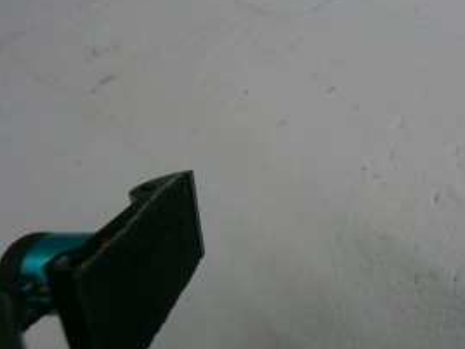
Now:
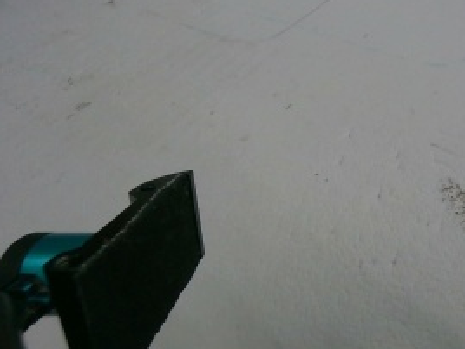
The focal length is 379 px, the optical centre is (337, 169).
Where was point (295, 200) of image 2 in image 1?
[340, 198]
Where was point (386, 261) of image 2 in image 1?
[446, 277]
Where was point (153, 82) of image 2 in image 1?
[182, 56]
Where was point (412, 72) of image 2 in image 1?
out of view
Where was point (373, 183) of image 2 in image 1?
[430, 182]
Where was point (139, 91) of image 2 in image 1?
[167, 65]
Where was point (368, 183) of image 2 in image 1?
[424, 182]
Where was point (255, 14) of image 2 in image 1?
out of view
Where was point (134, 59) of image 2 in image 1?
[162, 30]
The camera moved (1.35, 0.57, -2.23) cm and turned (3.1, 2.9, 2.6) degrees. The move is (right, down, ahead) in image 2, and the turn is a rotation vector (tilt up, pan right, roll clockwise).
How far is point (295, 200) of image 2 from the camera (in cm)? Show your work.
Same point in image 1: (340, 198)
Lens distortion: small
Without the rotation = (340, 198) rotated by (-3.1, -2.9, -2.6) degrees = (323, 219)
Shift in x = 323 - 295 = 28 px
Pixels from centre = 323 - 337 = -14 px
Depth = (focal length * move right - pixels from centre * move ahead) / shift = (379 * 1.35 - (-14) * (-2.23)) / 28 = (511.65 - 31.22) / 28 = 480.43 / 28 = 17.2 cm
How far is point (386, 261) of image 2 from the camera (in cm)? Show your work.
Same point in image 1: (446, 277)
Lens distortion: small
Without the rotation = (446, 277) rotated by (-3.1, -2.9, -2.6) degrees = (432, 293)
Shift in x = 432 - 386 = 46 px
Pixels from centre = 432 - 337 = 95 px
Depth = (focal length * move right - pixels from centre * move ahead) / shift = (379 * 1.35 - 95 * (-2.23)) / 46 = (511.65 - (-211.85)) / 46 = 723.5 / 46 = 15.7 cm
